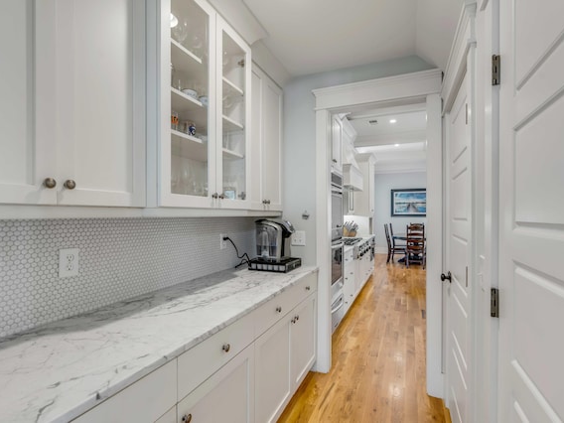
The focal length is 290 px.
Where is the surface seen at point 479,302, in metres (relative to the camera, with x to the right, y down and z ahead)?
(0.80, 0.37, 1.16)

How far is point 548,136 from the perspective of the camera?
639 millimetres

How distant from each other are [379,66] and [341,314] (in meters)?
2.56

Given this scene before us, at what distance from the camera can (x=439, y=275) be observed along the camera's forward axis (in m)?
2.08

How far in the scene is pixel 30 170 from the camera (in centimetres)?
85

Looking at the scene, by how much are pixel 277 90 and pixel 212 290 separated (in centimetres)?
173

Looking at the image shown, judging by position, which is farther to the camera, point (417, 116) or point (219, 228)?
point (417, 116)

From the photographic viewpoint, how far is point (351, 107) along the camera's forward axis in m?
2.40

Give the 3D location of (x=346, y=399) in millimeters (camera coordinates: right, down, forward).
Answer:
(468, 1366, 2091)

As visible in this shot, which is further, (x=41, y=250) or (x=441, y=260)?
(x=441, y=260)

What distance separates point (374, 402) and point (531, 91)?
214 cm

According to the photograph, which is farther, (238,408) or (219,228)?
(219,228)

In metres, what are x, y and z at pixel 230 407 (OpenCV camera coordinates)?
(-0.22, 0.85, 1.26)

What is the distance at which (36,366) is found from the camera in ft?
2.72

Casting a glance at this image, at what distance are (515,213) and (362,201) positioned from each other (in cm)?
558

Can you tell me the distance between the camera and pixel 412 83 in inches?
85.1

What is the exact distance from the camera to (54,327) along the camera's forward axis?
1.10m

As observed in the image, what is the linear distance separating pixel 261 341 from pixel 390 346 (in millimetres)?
2001

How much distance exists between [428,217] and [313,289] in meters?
1.04

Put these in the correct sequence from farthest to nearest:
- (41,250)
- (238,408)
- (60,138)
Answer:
(238,408) > (41,250) > (60,138)

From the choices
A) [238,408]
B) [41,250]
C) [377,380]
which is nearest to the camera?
[41,250]

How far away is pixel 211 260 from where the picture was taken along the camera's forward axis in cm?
204

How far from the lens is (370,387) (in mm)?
2233
